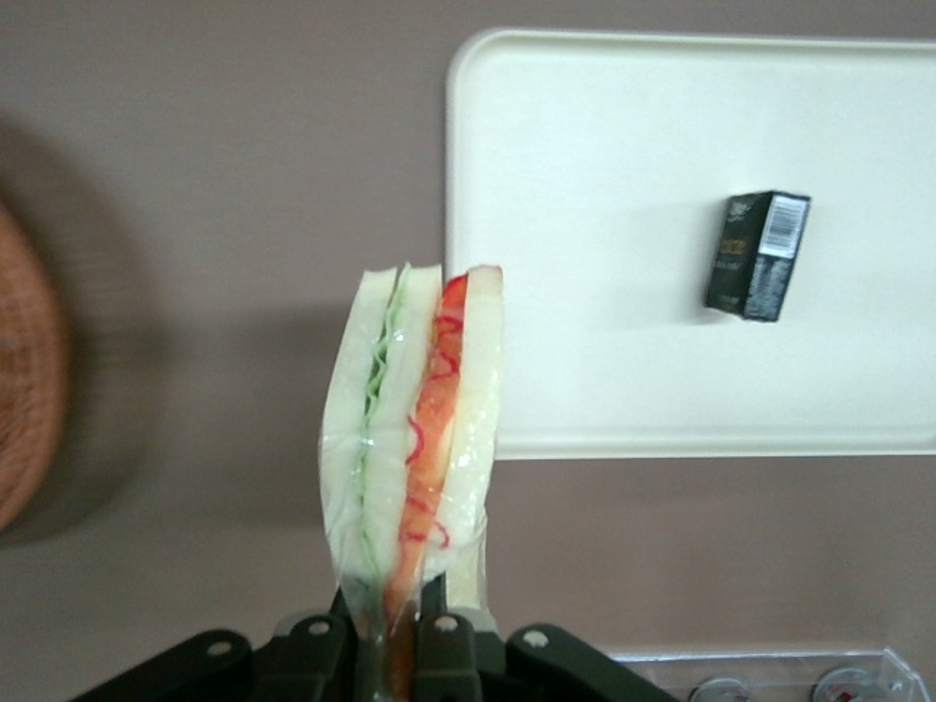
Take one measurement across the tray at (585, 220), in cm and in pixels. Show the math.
Physical span ≈ 27.3 cm
Opposite edges: (690, 37), (690, 457)
Apparent span = 457 − 37 = 420 px
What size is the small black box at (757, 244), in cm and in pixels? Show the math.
Physical span ≈ 7.0 cm
Opposite edges: (741, 315), (771, 190)
Apparent span = √((771 − 741)² + (315 − 190)²) = 129 px
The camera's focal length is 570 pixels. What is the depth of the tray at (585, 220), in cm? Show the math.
Depth = focal length × physical span ÷ apparent span = 570 × 27.3 ÷ 420 = 37.0 cm
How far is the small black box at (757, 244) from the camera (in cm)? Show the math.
Depth = focal length × physical span ÷ apparent span = 570 × 7.0 ÷ 129 = 30.9 cm
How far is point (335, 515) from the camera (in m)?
0.139
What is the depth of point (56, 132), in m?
0.340
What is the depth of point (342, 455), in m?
0.145
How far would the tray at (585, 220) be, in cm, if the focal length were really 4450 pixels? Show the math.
Depth = focal length × physical span ÷ apparent span = 4450 × 27.3 ÷ 420 = 289.2 cm
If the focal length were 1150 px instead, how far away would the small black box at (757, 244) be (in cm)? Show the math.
Depth = focal length × physical span ÷ apparent span = 1150 × 7.0 ÷ 129 = 62.4 cm
